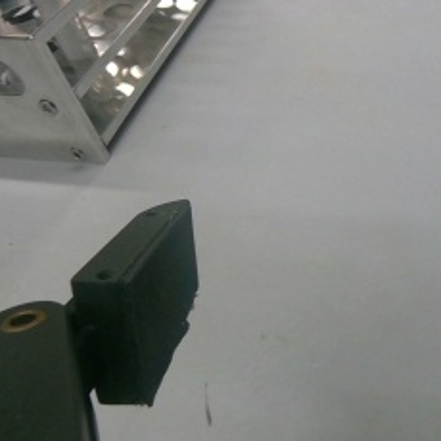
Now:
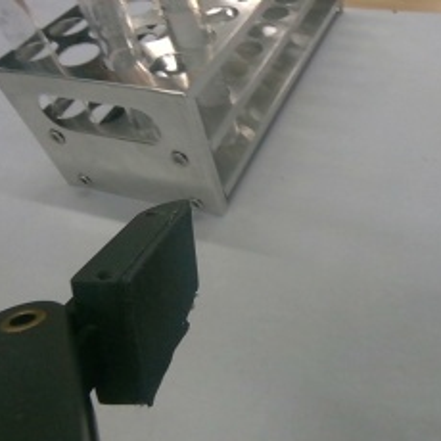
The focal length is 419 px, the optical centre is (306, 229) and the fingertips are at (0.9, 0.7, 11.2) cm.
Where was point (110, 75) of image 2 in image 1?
out of view
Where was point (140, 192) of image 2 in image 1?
[23, 150]
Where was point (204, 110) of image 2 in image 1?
[70, 62]
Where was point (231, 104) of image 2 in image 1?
[98, 56]
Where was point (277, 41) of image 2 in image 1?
[147, 1]
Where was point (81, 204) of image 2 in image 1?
out of view
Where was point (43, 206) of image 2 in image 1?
out of view
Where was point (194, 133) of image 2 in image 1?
[53, 77]
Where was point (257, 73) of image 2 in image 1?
[126, 28]
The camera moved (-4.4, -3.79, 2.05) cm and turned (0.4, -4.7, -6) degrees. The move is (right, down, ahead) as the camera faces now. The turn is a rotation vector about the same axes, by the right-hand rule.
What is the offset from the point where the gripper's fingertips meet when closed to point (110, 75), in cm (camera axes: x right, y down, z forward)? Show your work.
Match in image 1: out of view, so can't triangulate
Estimated depth ≈ 17.5 cm
Right of the camera = (x - centre x) × depth / focal length = (110 - 306) × 17.5 / 419 = -8.2 cm
Down from the camera = (y - centre y) × depth / focal length = (75 - 229) × 17.5 / 419 = -6.4 cm
Offset = (right, down, depth) - fingertips = (-8.2, -6.4, 17.5) - (0.9, 0.7, 11.2) = (-9.1, -7.1, 6.3) cm
Is that point where the fingertips would close? no
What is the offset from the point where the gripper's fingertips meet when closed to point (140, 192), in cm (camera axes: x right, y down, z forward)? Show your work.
Match in image 1: (23, 150)
Lens distortion: small
With the camera's turn undone = (23, 150) rotated by (-0.4, 4.7, 6) degrees = (80, 131)
Disparity in y = 131 - 192 = -61 px
Pixels from centre = 131 - 229 = -98 px
Depth = (focal length × move down - pixels from centre × move ahead) / disparity = (419 × (-3.79) - (-98) × 2.05) / (-61) = (-1588.01 - (-200.9)) / (-61) = -1387.11 / (-61) = 22.7 cm
Right of the camera = (x - centre x) × depth / focal length = (140 - 306) × 22.7 / 419 = -9.0 cm
Down from the camera = (y - centre y) × depth / focal length = (192 - 229) × 22.7 / 419 = -2.0 cm
Offset = (right, down, depth) - fingertips = (-9.0, -2.0, 22.7) - (0.9, 0.7, 11.2) = (-9.9, -2.7, 11.5) cm
Is that point where the fingertips would close? no
